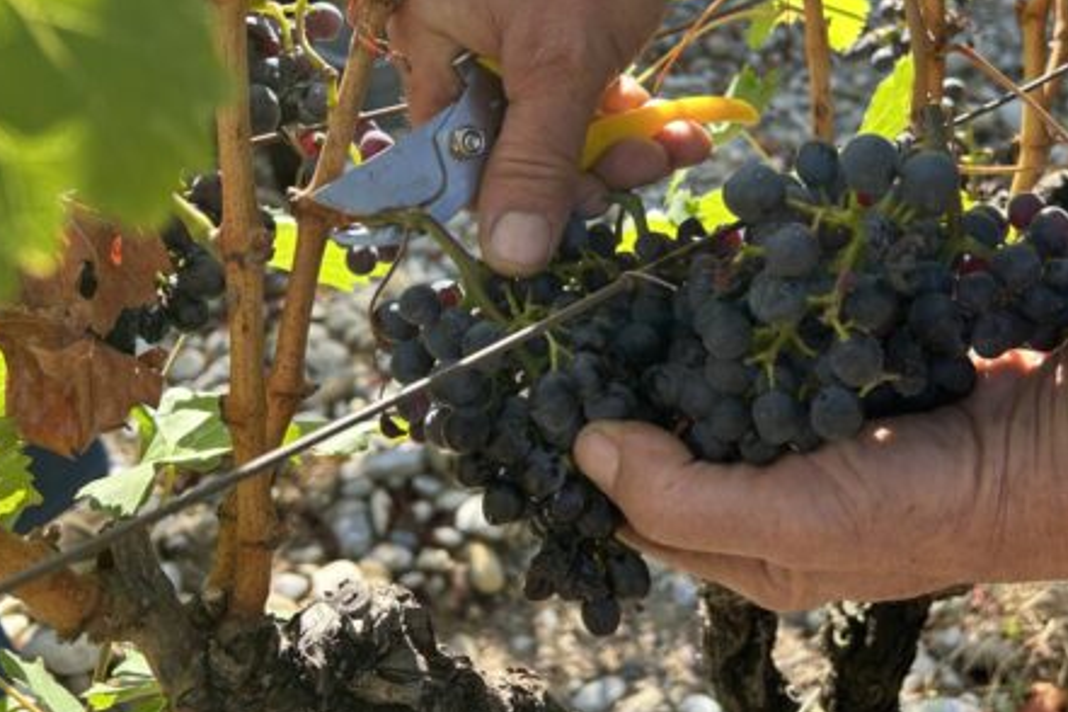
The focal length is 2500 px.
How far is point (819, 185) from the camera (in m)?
0.785
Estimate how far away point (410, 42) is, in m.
0.863
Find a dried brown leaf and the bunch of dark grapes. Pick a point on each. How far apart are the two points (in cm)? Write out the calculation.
Dried brown leaf: pixel (73, 332), depth ~ 85.4 cm
Bunch of dark grapes: pixel (730, 340), depth ~ 76.3 cm
Gap across the image ~ 22.2 cm
Depth gap = 85.4 - 76.3 = 9.1 cm
Distance = sqrt(gap across the image**2 + depth gap**2) = sqrt(22.2**2 + 9.1**2) = 24.0 cm
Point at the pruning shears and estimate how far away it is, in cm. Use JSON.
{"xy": [468, 146], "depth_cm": 84.4}
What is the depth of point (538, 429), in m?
0.808
